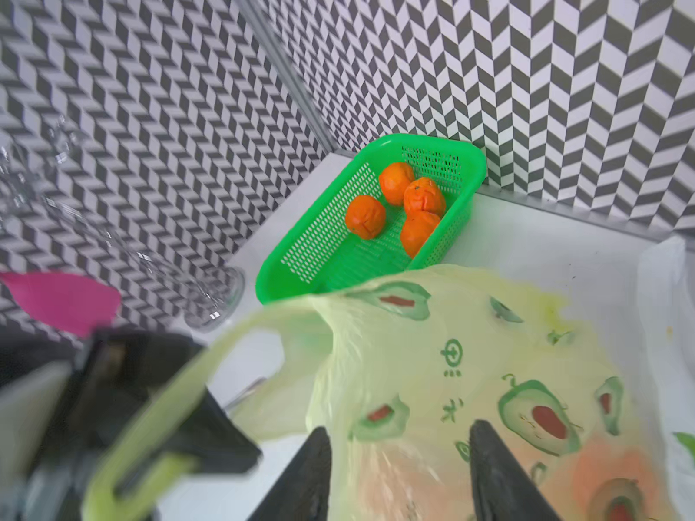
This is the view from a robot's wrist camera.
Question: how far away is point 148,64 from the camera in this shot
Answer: Around 60.4 centimetres

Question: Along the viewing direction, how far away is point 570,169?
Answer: Around 37.6 centimetres

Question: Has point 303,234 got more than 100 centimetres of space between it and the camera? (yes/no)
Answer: No

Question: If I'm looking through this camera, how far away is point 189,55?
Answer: Around 63.4 centimetres

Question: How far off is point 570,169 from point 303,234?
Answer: Around 43.5 centimetres

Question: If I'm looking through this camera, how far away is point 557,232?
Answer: Around 40.6 centimetres

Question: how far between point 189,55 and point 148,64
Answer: Around 7.6 centimetres

